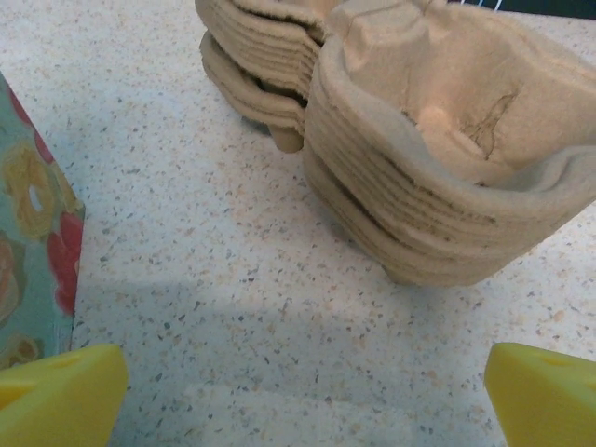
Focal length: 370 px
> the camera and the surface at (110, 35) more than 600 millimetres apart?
no
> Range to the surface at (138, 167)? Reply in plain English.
The camera is separated from the surface at (138, 167) by 219 millimetres.
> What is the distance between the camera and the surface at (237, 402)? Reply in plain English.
Along the camera's viewing axis, the surface at (237, 402) is 145 millimetres out.
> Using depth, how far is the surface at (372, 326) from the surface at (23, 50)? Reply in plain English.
In the real scene, the surface at (372, 326) and the surface at (23, 50) are separated by 336 millimetres, point to point.
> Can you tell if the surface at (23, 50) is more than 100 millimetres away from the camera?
yes
